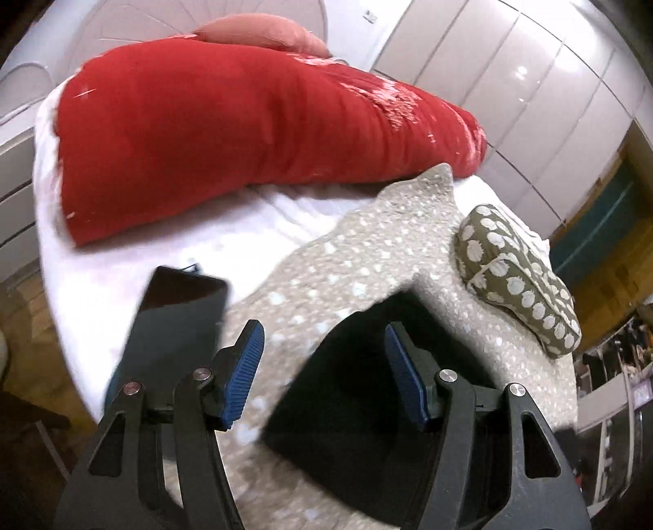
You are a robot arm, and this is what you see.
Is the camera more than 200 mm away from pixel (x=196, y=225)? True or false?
true

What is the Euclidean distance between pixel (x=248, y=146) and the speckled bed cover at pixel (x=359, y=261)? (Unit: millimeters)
183 mm

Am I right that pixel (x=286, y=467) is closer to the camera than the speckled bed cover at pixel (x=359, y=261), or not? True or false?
true

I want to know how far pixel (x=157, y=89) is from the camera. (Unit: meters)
0.122 m

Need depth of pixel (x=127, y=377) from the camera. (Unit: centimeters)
12.6 cm

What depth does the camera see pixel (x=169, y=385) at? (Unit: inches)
5.5 in

